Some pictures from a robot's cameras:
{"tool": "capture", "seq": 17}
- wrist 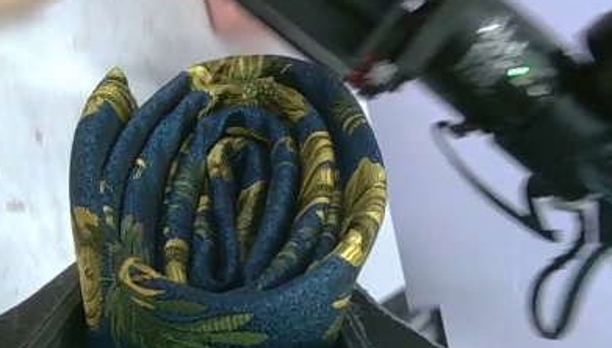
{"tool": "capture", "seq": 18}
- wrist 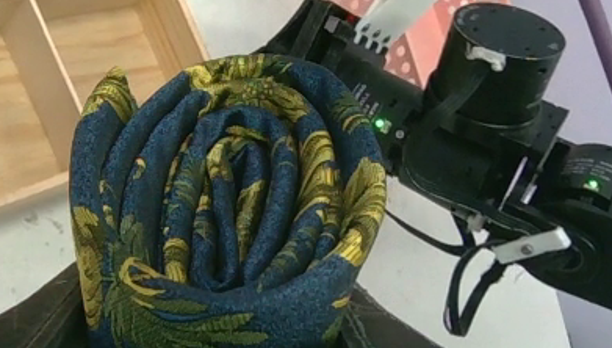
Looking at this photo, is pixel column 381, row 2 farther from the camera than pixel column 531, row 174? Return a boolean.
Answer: true
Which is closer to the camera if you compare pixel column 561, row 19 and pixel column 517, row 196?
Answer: pixel column 517, row 196
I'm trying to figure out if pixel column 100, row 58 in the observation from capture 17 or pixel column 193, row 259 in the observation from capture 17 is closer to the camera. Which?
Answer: pixel column 193, row 259 in the observation from capture 17
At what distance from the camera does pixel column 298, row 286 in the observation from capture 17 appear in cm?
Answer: 9.2
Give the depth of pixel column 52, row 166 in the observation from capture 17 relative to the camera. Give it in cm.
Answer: 38.4
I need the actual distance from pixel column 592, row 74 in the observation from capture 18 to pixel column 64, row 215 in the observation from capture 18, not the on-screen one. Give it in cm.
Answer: 66.1
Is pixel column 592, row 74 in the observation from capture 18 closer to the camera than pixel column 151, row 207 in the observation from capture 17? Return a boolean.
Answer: false
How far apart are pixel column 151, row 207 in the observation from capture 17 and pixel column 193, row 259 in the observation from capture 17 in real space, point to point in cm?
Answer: 1.1
